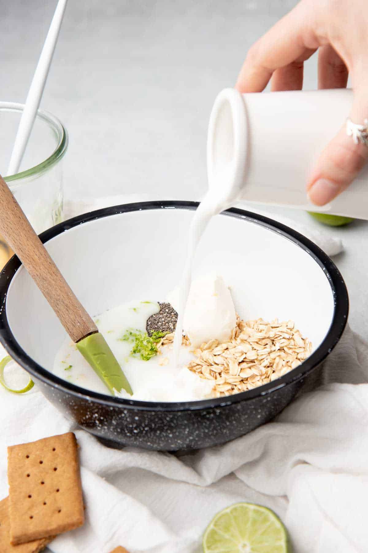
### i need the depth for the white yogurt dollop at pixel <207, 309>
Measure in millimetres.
599

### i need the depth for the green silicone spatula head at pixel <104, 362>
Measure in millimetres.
568

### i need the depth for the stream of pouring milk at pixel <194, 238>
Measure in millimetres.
565

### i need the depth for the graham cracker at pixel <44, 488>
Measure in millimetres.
515

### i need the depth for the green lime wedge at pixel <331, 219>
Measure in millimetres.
751

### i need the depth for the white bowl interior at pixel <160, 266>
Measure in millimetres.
653

